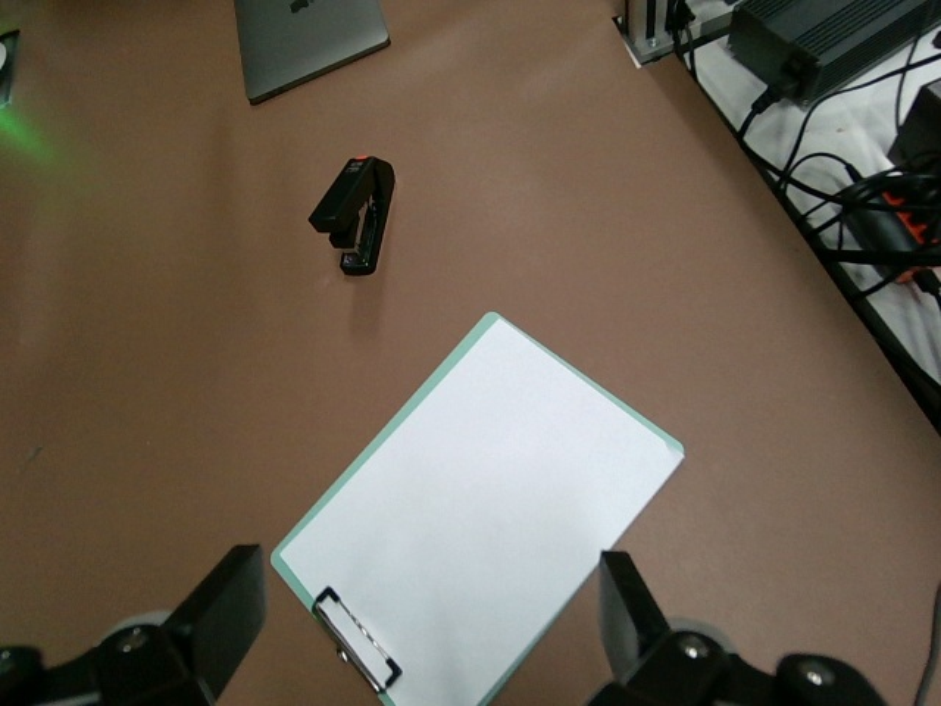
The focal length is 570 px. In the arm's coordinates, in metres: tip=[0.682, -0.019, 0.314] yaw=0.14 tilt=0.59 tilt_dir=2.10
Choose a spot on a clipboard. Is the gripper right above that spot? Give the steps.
Clipboard: at (478, 515)
Going straight down, the gripper lands at: (556, 592)
Gap right in the picture ≈ -0.062 m
Gap up in the picture ≈ 0.061 m
Picture right, in the arm's axes = (cos(yaw), sin(yaw)) = (cos(0.14), sin(0.14)) = (0.990, 0.140)
Picture up, in the arm's axes = (-sin(yaw), cos(yaw)) = (-0.140, 0.990)
Move = gap right × picture right + gap up × picture up = -0.062 × (0.990, 0.140) + 0.061 × (-0.140, 0.990) = (-0.070, 0.052) m
New position = tip + move = (0.682, -0.019) + (-0.070, 0.052) = (0.612, 0.033) m
Length of the move = √((-0.070)² + 0.052²) = 0.087 m
Lined up (within 0.02 m)? 0.087 ≥ 0.02, so no
